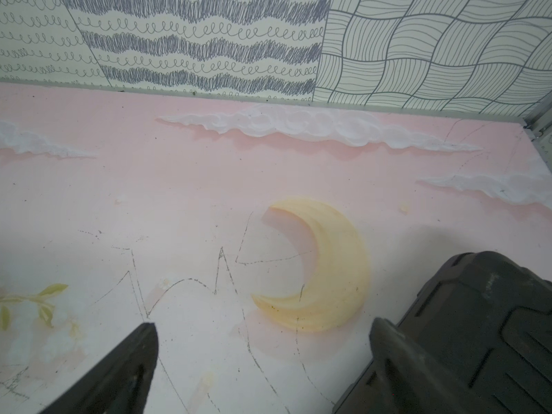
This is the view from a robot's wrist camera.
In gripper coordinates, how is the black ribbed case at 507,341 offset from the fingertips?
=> 16.9 centimetres to the right, 6.4 centimetres down and 4.2 centimetres forward to get there.
